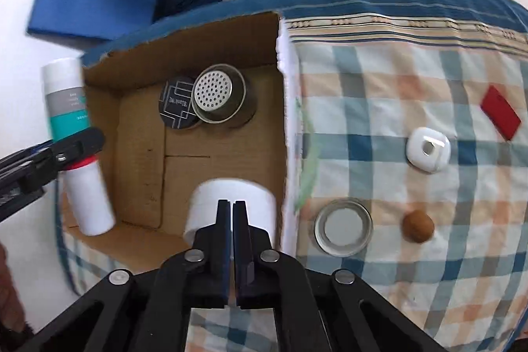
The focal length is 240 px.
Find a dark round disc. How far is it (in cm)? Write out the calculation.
Position in the image: (175, 108)
Edge pixels: (174, 77), (181, 129)
Span in pixels = √((181 - 174)² + (129 - 77)²) = 52 px
Actual span ≈ 7.4 cm
Distance = focal length × actual span / span in pixels = 240 × 7.4 / 52 = 34.2 cm
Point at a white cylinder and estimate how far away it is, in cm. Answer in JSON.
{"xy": [232, 190], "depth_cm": 14.2}
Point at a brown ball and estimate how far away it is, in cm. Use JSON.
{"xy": [418, 226], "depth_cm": 19.2}
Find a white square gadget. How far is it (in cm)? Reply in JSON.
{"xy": [428, 149], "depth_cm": 19.4}
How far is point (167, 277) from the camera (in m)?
0.068
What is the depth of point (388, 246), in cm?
21.8
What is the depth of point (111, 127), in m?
0.403
